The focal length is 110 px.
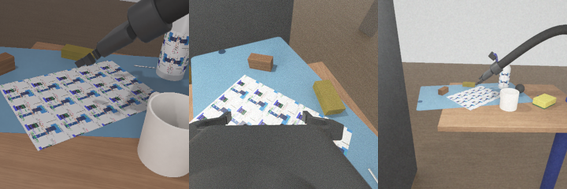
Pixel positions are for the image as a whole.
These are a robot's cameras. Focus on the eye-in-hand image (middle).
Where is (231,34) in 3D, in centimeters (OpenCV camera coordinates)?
(-25.1, -28.6, 51.7)

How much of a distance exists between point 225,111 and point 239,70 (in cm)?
13.8

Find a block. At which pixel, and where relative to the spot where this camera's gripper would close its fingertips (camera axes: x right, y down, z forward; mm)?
[328, 97], offset (122, -21, 104)

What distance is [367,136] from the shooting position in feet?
0.78

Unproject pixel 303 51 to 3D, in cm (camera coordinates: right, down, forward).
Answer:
(33.7, -74.9, 194.9)

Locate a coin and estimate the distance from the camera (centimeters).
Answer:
(221, 51), 37.1 centimeters

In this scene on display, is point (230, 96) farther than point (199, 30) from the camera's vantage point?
No

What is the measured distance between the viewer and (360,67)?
5.790 feet

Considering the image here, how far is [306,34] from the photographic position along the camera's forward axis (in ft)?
7.51

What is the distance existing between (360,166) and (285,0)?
0.61 meters

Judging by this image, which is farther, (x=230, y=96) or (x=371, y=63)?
(x=371, y=63)

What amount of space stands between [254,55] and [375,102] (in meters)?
1.60

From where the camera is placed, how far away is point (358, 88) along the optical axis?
59.76 inches

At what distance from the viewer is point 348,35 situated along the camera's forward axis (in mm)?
2349

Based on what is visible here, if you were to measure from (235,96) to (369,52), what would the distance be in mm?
2461

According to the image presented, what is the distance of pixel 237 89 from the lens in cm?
28.4

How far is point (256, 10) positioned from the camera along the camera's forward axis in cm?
47.4

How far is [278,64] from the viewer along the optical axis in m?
0.35
